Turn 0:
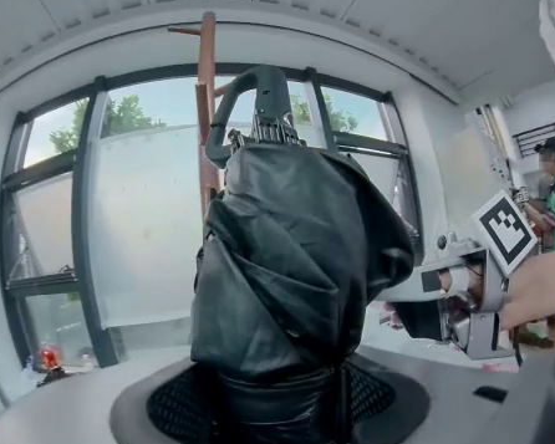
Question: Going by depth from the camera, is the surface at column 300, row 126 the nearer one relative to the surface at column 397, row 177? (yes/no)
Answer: yes

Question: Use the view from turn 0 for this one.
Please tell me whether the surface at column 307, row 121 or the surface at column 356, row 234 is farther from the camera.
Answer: the surface at column 307, row 121

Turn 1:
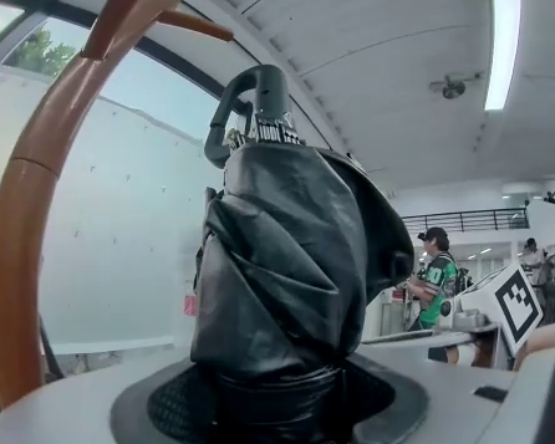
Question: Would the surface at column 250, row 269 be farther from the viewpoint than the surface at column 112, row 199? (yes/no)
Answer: no

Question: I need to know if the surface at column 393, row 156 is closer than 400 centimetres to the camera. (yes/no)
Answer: yes

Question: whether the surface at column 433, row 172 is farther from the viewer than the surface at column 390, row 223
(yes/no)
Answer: yes

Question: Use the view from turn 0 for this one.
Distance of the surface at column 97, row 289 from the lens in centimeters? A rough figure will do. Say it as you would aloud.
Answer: eighty-three centimetres

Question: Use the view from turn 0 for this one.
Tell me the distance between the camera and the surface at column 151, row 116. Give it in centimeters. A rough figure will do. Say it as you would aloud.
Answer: one hundred twelve centimetres

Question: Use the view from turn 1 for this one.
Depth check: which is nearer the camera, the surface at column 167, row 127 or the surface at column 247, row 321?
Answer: the surface at column 247, row 321

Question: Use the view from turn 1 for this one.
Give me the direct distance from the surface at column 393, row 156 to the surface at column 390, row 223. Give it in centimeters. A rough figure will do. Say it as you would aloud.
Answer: two hundred ninety-six centimetres

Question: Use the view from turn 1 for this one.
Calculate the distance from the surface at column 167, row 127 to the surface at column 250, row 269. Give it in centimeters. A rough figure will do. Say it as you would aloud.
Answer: one hundred twenty-seven centimetres

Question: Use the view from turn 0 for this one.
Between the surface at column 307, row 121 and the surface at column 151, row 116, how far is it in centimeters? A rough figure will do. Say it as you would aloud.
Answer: one hundred fifteen centimetres

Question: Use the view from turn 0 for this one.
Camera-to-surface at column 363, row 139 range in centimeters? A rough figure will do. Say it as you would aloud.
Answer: one hundred forty-six centimetres

